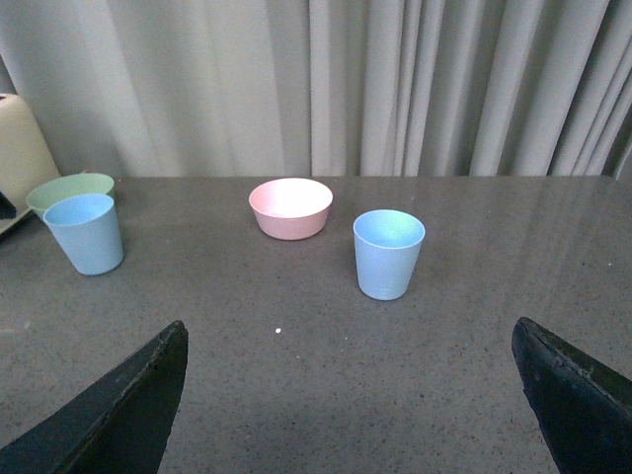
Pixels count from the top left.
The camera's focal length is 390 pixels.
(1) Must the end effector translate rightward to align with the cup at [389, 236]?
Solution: Yep.
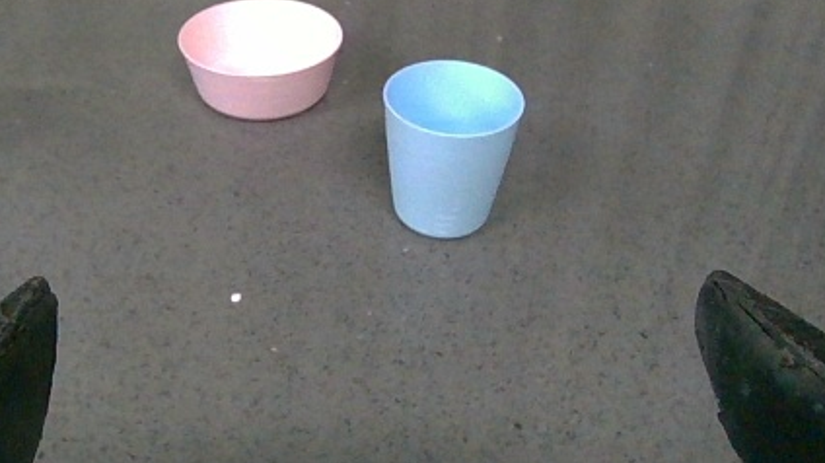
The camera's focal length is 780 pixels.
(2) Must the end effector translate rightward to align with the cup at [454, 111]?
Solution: Yep.
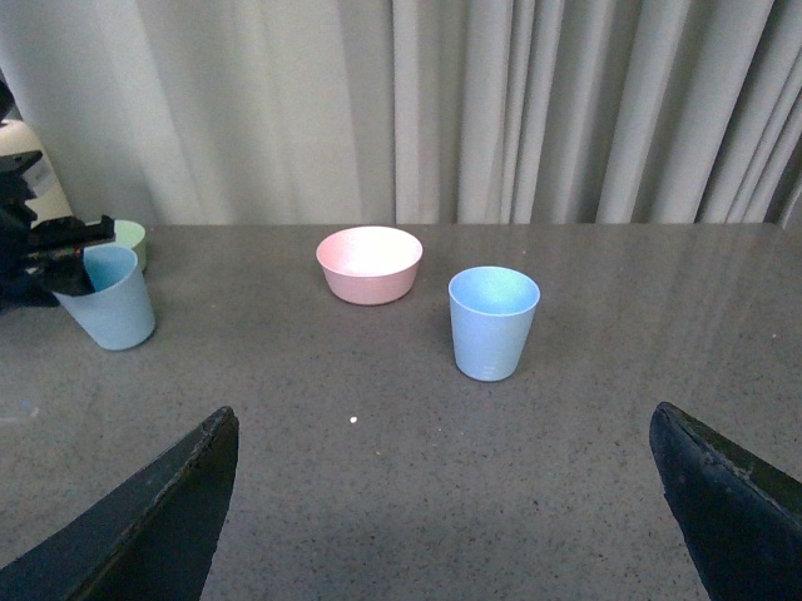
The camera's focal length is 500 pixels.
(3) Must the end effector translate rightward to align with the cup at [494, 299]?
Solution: Yep.
